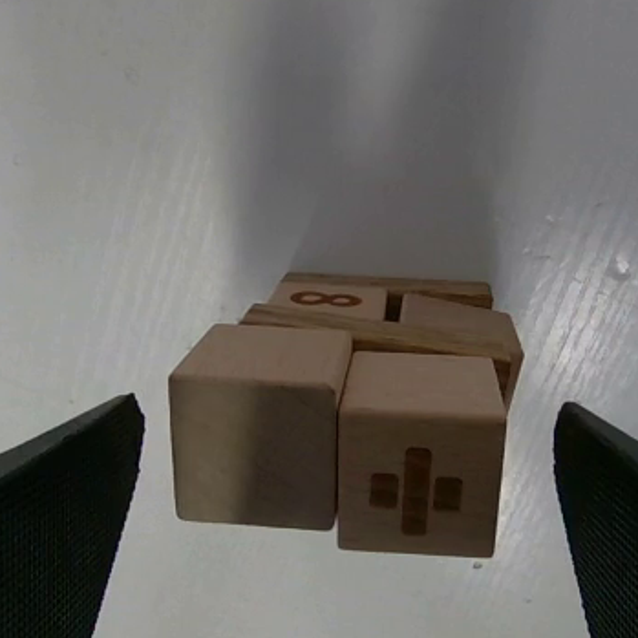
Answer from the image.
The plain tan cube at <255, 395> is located 2.7 cm from the end effector's fingertips.
